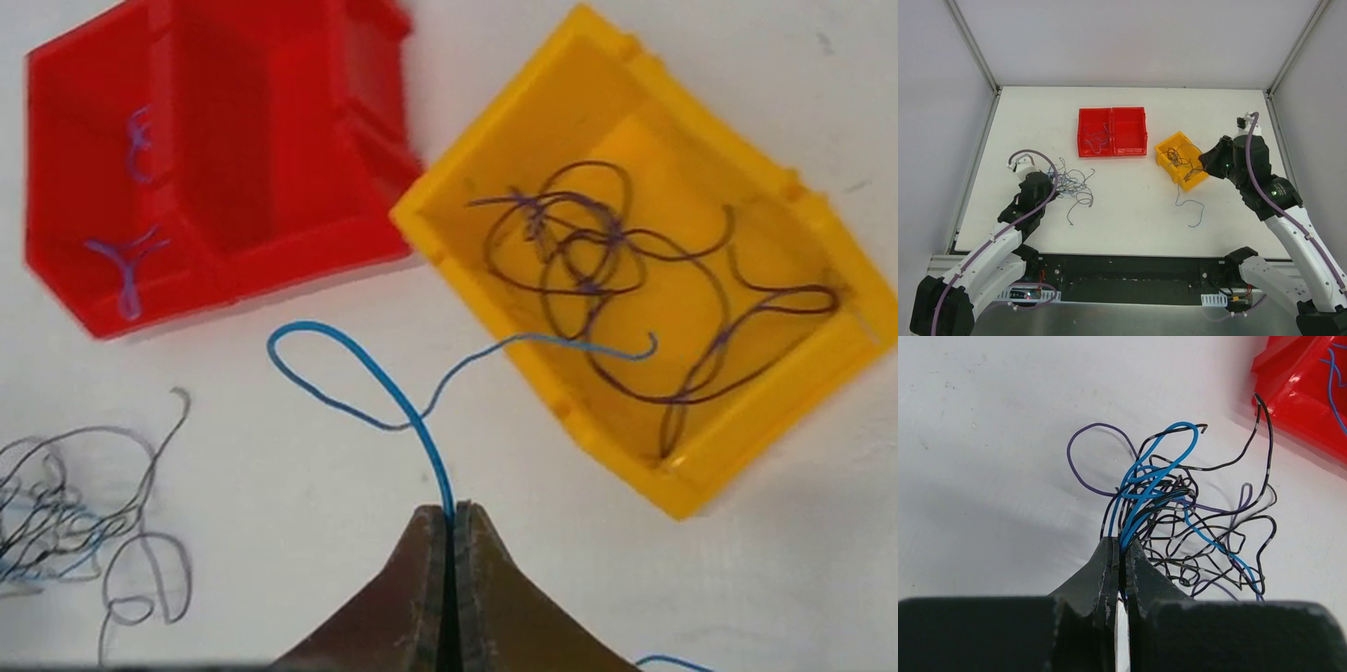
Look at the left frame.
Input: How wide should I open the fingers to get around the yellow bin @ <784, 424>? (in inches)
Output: 4.7 in
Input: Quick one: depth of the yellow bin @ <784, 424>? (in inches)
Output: 12.4 in
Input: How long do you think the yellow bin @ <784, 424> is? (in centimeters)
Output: 18.2 cm
